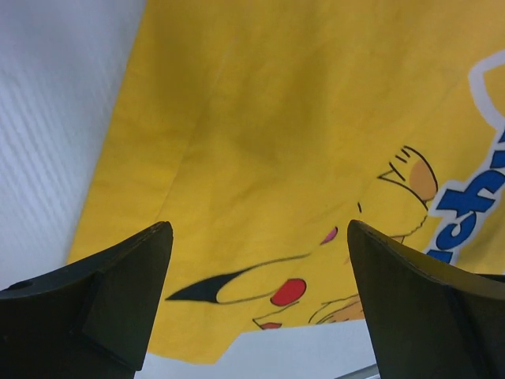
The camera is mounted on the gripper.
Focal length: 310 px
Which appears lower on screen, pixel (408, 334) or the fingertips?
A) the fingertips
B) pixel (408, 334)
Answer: B)
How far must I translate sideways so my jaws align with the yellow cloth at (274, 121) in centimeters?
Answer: right by 0.9 centimetres
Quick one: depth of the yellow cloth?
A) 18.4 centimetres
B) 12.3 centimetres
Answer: A)
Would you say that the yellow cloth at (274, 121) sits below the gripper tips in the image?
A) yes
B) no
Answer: B)
